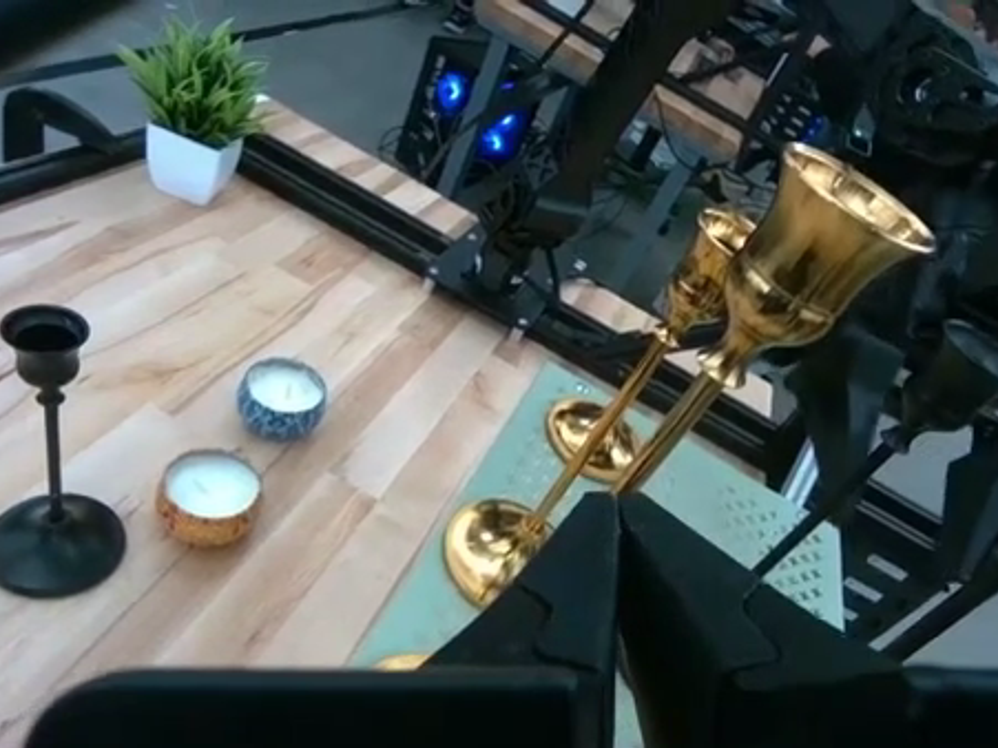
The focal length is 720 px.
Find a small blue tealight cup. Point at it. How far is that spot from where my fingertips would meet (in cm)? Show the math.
Where the fingertips would meet: pixel (620, 530), depth ≈ 11.0 cm
Small blue tealight cup: pixel (279, 386), depth ≈ 55.5 cm
Forward = object depth - fingertip depth = 55.5 - 11.0 = 44.5 cm
Right of the fingertips ≈ -22.3 cm
Down from the fingertips ≈ -3.4 cm
Straight-line distance = sqrt(forward^2 + right^2 + down^2) = sqrt(44.5^2 + (-22.3)^2 + (-3.4)^2) = 49.9 cm
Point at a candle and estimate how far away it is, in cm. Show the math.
Pixel: (206, 499)
Opposite edges: (209, 452), (209, 545)
Size in pixels = 545 - 452 = 93 px
Real size ≈ 6.4 cm
Depth = focal length * real size / size in pixels = 720 * 6.4 / 93 = 49.5 cm
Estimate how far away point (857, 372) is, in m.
0.330
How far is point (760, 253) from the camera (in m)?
0.136
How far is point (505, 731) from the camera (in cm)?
3.5
